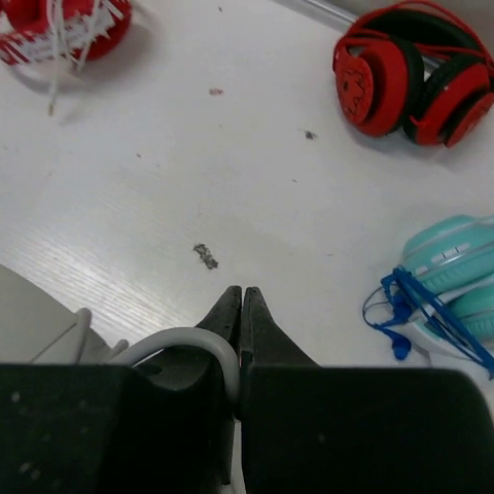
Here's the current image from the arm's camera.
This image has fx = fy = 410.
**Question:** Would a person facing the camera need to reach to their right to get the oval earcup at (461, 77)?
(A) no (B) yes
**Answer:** A

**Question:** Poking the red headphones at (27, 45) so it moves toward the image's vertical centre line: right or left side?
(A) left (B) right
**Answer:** A

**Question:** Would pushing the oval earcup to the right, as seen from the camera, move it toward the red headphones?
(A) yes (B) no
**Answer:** B

